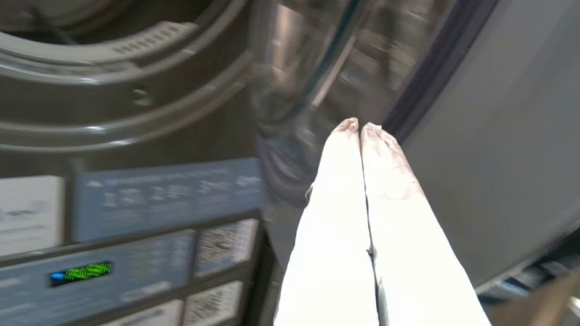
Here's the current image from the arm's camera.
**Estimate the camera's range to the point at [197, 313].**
71 cm.

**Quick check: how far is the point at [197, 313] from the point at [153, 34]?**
46 cm.

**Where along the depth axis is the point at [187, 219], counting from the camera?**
60 cm.

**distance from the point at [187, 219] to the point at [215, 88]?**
19 cm.

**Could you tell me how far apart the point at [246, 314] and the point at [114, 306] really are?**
36 cm.

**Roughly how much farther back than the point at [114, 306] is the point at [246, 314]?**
30 cm.

